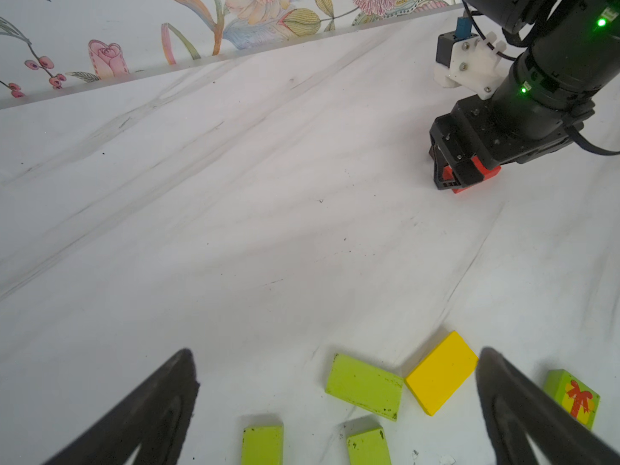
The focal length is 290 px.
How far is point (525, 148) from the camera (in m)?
0.24
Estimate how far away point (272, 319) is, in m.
0.27
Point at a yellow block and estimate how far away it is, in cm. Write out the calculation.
Position in the image: (447, 366)
Edge pixels: (417, 398), (467, 346)
Span in pixels = sqrt((467 - 417)^2 + (398 - 346)^2) = 72 px
Actual span ≈ 6.0 cm
Depth = focal length * actual span / span in pixels = 290 * 6.0 / 72 = 24.2 cm
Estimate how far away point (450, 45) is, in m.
0.27
